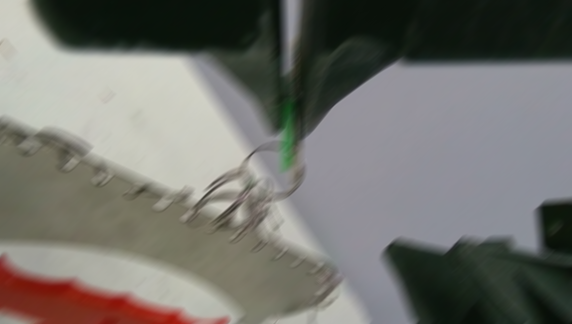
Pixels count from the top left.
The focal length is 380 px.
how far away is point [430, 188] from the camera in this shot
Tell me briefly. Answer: Somewhere near 72.8 centimetres.
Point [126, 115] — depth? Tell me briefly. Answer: Estimated at 35.6 centimetres.
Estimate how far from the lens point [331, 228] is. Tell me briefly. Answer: About 77.4 centimetres.
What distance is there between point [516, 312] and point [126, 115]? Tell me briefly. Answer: It's about 33.8 centimetres.
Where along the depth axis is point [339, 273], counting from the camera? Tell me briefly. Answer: I'd say 81.8 centimetres.
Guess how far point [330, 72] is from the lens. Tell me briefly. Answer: Looks like 8.6 centimetres.
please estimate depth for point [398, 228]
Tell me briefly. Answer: Approximately 76.7 centimetres.
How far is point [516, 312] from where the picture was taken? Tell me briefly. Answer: About 19.1 centimetres from the camera.
